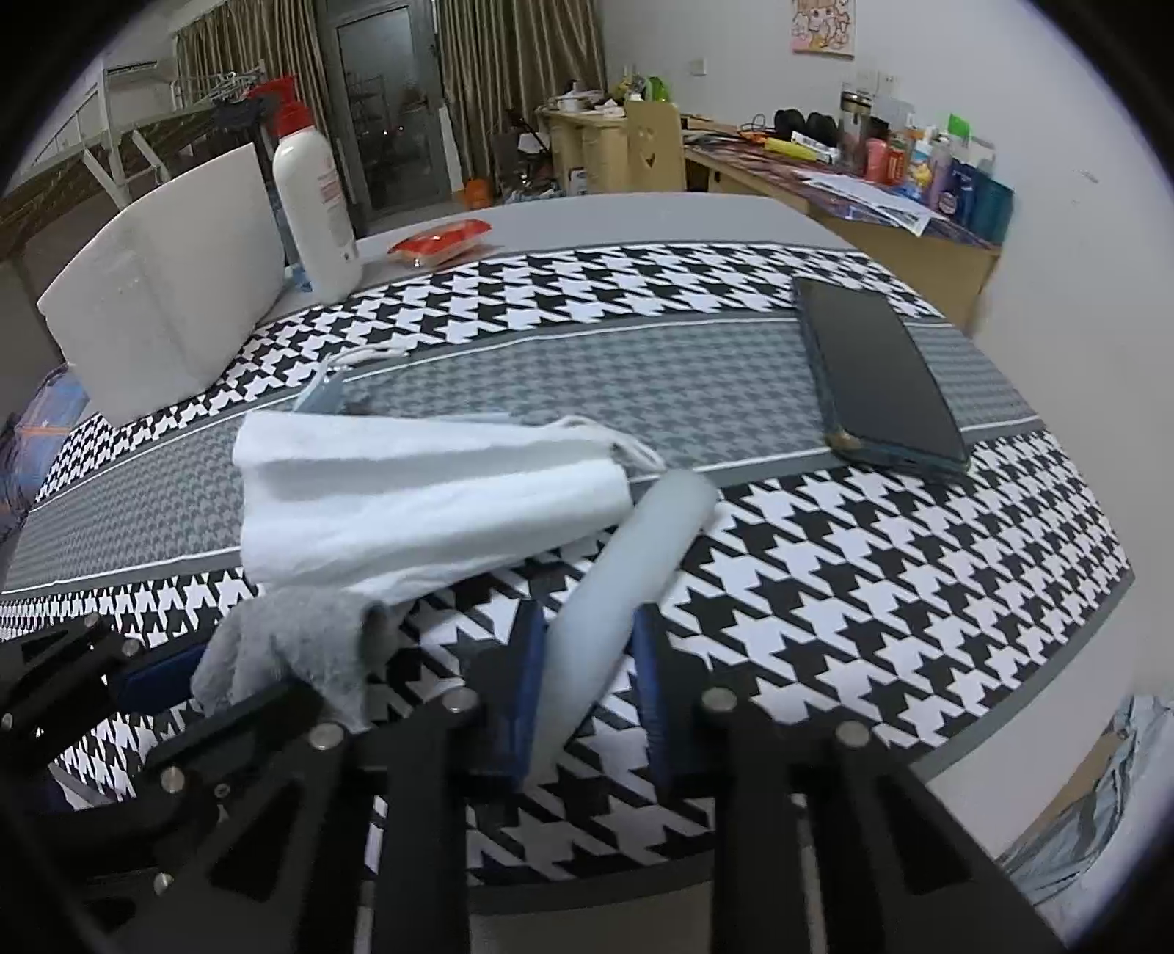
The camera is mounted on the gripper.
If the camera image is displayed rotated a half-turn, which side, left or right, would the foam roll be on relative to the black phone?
right
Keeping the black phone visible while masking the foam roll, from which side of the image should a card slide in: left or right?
left
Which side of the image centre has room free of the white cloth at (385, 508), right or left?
right
